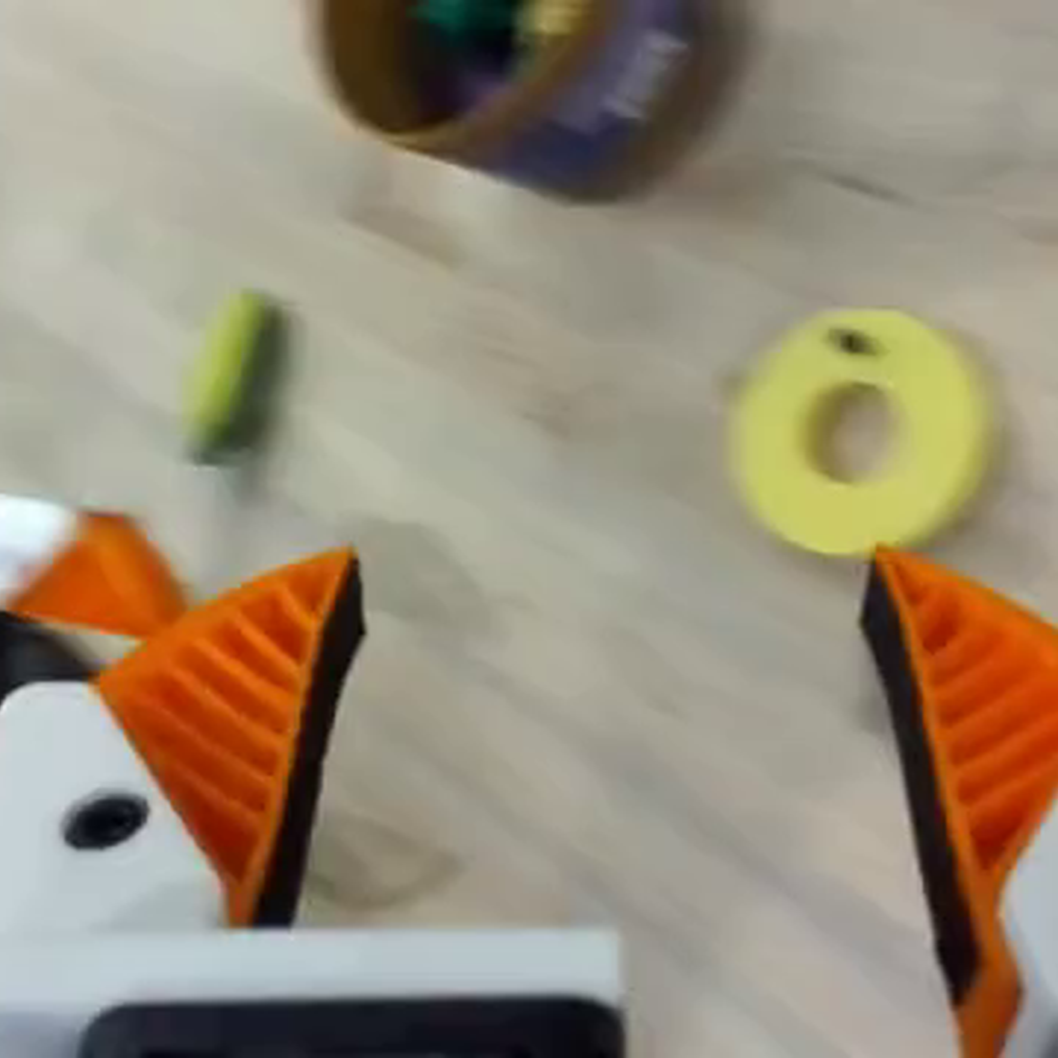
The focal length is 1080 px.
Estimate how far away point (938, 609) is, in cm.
16.2
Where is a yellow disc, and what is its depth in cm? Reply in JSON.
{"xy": [859, 348], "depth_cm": 39.1}
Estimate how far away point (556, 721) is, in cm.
46.3
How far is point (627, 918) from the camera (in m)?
0.44
